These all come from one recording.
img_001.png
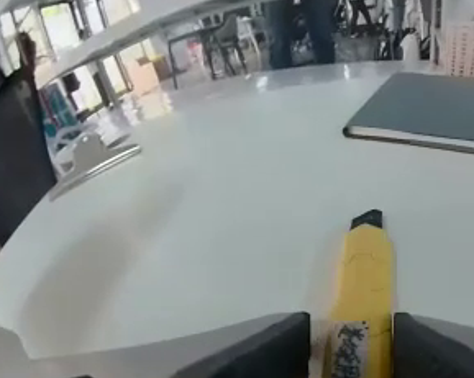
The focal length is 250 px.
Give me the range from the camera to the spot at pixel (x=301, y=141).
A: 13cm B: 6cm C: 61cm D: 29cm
D

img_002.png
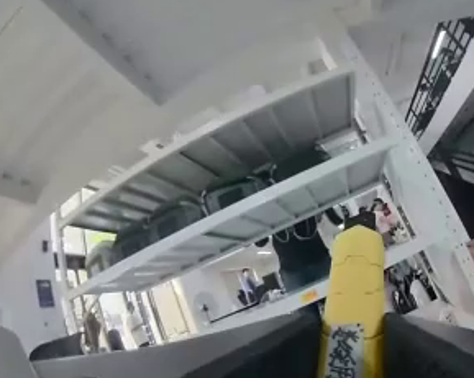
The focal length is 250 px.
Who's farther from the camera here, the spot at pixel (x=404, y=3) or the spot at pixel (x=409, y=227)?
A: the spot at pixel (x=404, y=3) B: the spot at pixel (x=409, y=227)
A

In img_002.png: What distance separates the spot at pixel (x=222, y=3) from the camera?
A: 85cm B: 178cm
B

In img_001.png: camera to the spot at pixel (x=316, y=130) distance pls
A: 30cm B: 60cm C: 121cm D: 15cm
A

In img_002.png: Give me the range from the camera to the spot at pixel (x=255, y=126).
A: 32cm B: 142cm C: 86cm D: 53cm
B

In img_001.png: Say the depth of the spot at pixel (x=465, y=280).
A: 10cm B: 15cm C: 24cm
A

